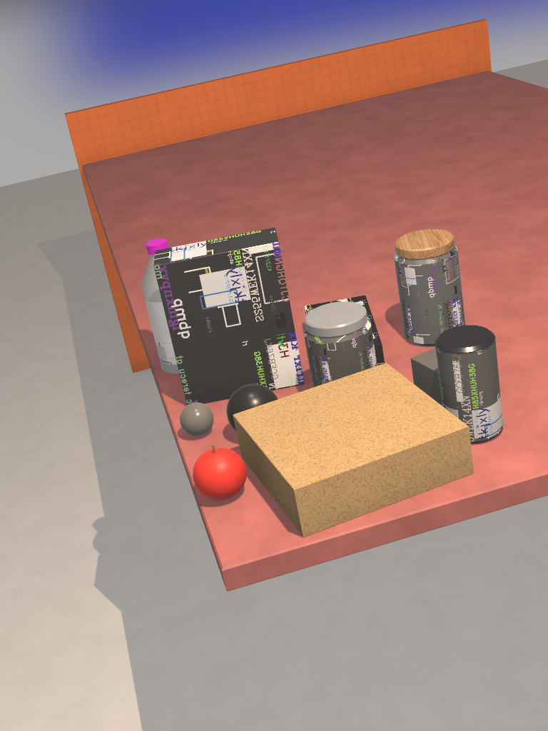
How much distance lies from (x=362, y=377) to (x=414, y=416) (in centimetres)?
12.3

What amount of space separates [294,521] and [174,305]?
1.209 feet

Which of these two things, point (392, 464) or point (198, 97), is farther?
point (198, 97)

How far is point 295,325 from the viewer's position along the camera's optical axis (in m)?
1.558

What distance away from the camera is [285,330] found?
4.392ft

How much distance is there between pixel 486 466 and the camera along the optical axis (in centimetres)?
112.1

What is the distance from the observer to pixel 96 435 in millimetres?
2742

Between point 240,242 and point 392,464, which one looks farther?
point 240,242

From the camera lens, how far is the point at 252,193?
224.8cm

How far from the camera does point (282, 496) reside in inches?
42.93

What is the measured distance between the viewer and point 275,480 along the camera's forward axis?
1101mm

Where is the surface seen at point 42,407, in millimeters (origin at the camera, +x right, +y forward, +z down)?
(-666, 2953, 122)

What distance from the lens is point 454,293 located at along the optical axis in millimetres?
1382

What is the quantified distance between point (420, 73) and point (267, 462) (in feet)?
6.822

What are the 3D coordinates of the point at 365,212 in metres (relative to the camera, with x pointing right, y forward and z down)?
(0.178, 1.989, -0.297)

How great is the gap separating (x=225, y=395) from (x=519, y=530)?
0.923m

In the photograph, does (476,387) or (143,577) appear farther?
(143,577)

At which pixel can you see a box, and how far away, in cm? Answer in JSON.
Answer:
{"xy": [352, 447], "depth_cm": 109.0}
